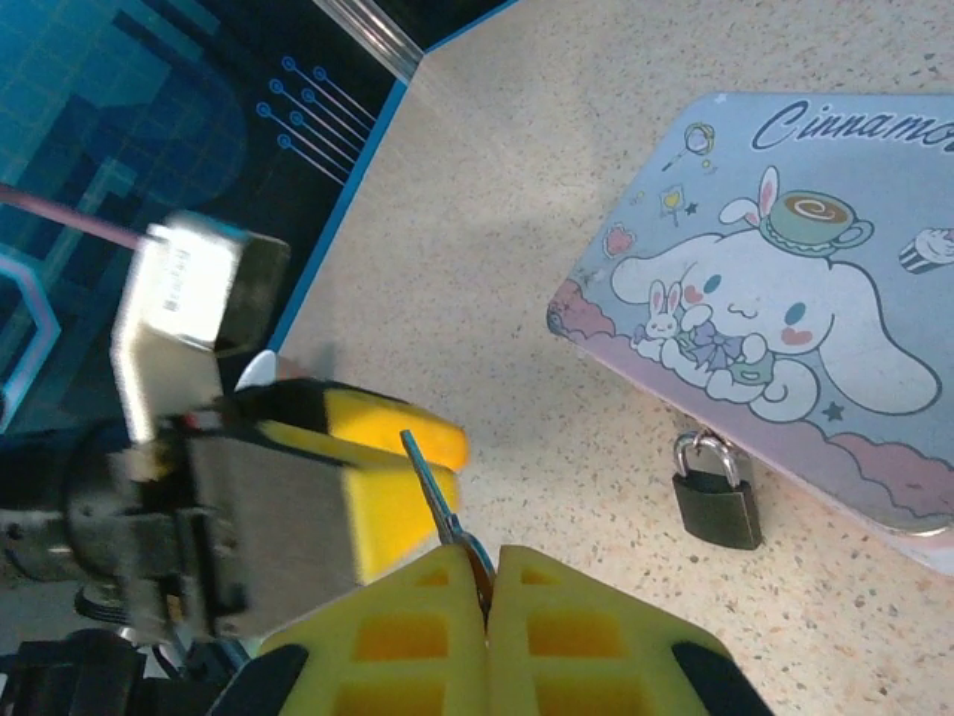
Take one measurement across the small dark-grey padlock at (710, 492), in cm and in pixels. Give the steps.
Physical size ≈ 3.0 cm
Opposite edges: (677, 498), (751, 486)
Size in pixels = √((751 − 677)² + (498 − 486)²) = 75 px
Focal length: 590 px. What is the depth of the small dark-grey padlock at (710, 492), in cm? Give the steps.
Depth = focal length × physical size ÷ size in pixels = 590 × 3.0 ÷ 75 = 23.6 cm
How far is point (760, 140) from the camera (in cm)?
22.7
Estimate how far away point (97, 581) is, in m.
0.196
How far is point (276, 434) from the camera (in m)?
0.173
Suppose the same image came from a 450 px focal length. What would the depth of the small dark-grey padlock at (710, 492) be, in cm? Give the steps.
Depth = focal length × physical size ÷ size in pixels = 450 × 3.0 ÷ 75 = 18.0 cm
